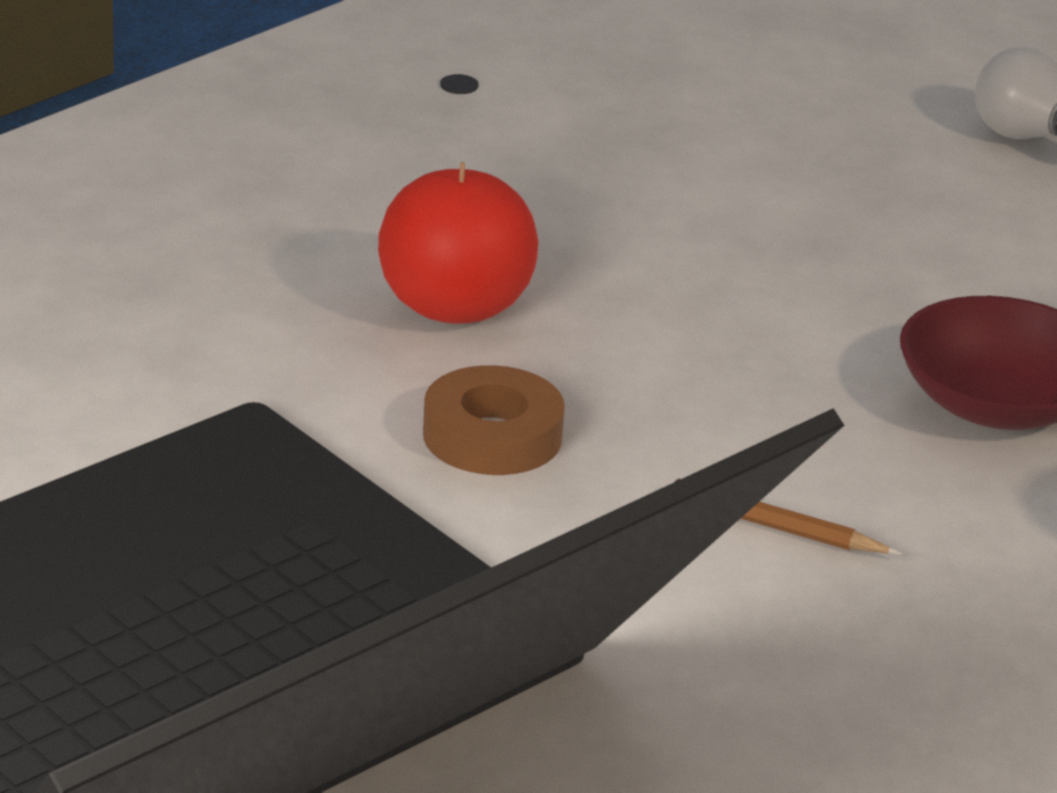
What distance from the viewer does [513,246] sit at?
5.007 feet

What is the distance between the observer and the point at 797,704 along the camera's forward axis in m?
1.317

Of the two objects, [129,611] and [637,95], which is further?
[637,95]

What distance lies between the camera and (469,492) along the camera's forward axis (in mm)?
1437

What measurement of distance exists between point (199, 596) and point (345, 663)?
32.2 centimetres

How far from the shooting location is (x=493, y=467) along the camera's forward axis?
1447 mm

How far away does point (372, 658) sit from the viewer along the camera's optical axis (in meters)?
1.045

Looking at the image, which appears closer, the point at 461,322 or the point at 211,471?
the point at 211,471

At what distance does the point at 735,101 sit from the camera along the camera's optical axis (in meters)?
1.789

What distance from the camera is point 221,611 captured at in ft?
4.355

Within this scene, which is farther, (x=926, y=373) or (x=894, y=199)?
(x=894, y=199)

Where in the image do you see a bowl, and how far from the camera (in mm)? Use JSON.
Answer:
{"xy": [986, 359], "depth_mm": 1552}

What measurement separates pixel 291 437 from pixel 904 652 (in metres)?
0.305

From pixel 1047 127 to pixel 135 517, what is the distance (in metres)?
0.621

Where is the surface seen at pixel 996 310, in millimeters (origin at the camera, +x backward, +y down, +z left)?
(-1557, -43, -236)

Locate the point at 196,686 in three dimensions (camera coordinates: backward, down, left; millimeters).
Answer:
(-1284, 121, 138)

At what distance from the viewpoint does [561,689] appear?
131.6 cm

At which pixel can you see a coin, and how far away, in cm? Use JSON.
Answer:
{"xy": [459, 84], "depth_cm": 178.3}

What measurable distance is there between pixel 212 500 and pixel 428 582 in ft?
0.373
